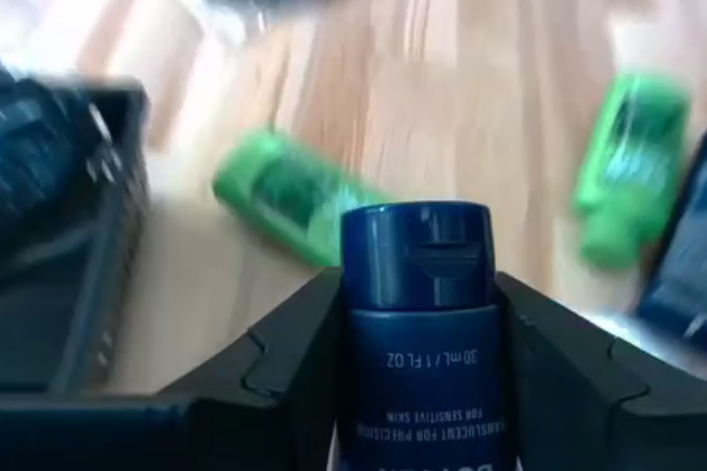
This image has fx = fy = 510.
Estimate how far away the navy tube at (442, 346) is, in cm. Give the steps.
Real span: about 2.8 cm
Opposite edges: (341, 346), (506, 346)
Apparent span = 506 - 341 = 165 px
Distance = focal length * real span / apparent span = 510 * 2.8 / 165 = 8.7 cm
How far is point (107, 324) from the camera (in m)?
0.17
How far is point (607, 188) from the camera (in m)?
0.21
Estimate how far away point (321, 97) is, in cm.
26.1
